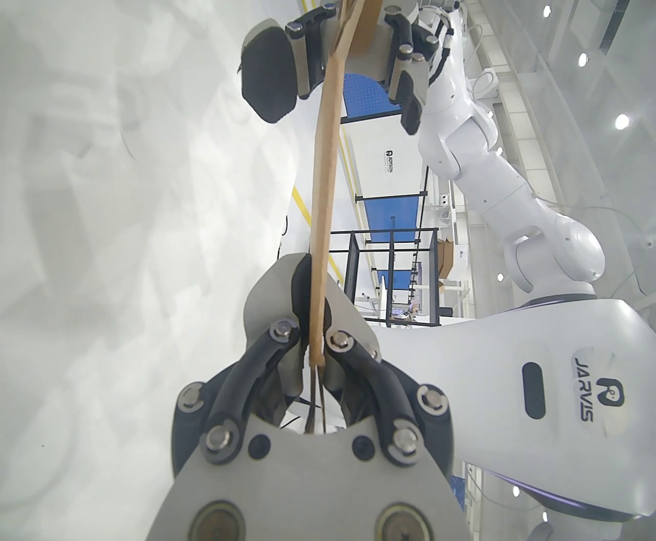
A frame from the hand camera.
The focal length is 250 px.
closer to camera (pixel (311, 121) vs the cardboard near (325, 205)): The cardboard near (325, 205)
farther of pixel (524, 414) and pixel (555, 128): Pixel (555, 128)
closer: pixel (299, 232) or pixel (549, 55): Pixel (299, 232)
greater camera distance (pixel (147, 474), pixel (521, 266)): Pixel (521, 266)
